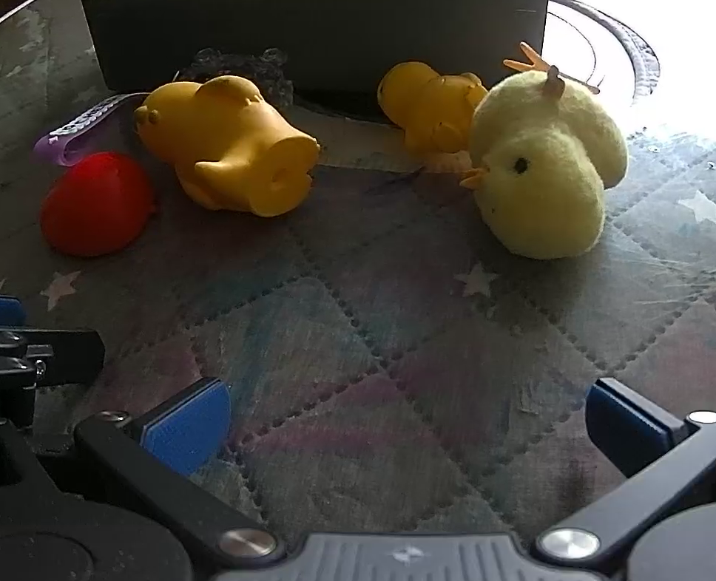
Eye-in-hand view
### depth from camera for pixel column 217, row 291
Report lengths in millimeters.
216 millimeters or so.

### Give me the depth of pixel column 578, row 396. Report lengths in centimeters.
Maybe 17.3 centimeters.

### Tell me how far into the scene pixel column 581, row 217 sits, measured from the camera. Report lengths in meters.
Approximately 0.177 meters.

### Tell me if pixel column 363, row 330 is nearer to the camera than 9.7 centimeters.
No.

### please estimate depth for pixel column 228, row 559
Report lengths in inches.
That's 2.2 inches.

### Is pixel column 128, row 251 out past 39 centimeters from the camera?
No.

